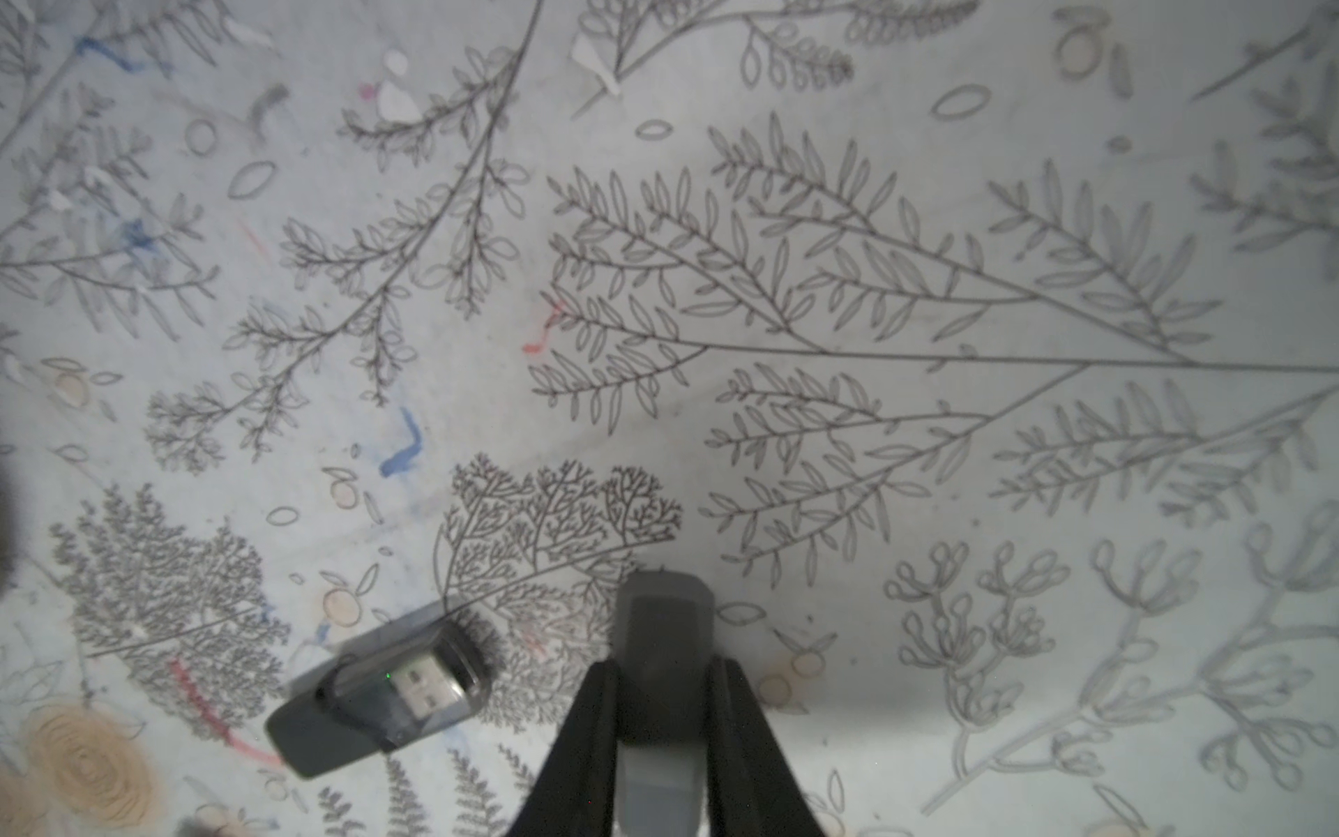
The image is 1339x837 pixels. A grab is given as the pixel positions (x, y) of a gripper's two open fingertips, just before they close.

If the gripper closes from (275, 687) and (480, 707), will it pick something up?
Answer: No

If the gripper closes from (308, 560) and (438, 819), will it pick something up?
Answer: Yes

